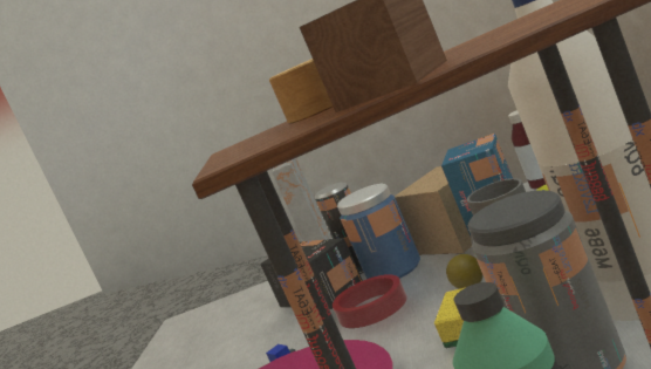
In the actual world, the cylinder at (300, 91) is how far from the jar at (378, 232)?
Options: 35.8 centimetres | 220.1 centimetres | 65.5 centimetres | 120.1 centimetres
65.5 centimetres

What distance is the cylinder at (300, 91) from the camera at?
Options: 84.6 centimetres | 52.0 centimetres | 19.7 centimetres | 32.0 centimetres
32.0 centimetres

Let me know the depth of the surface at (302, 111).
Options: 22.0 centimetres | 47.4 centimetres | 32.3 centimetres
32.3 centimetres

